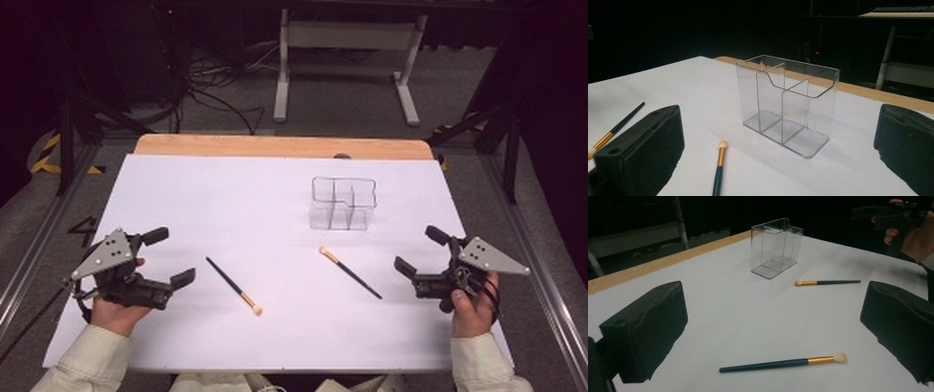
<question>Work out how far the organiser at column 788, row 107 is from the camera's viewpoint. Give it in mm. A rough figure will do.</question>
<answer>233 mm.</answer>
<question>Estimate the distance between the camera and point column 867, row 145. Give it in mm. A rough figure will do.</question>
<answer>About 264 mm.</answer>
<question>Range to point column 884, row 122 (mm)? A rough figure will do.</question>
<answer>Estimated at 81 mm.</answer>
<question>Which of point column 732, row 90 and point column 926, row 55 is at the greater distance from the camera?</question>
<answer>The farther one is point column 926, row 55.</answer>
<question>What's the distance from my viewpoint to point column 712, row 173 (mm)? A rough figure will do.</question>
<answer>About 230 mm from the camera.</answer>
<question>What is the true 3D distance from point column 884, row 122 to the organiser at column 788, row 107 (mm)? A rough figure will do.</question>
<answer>154 mm or so.</answer>
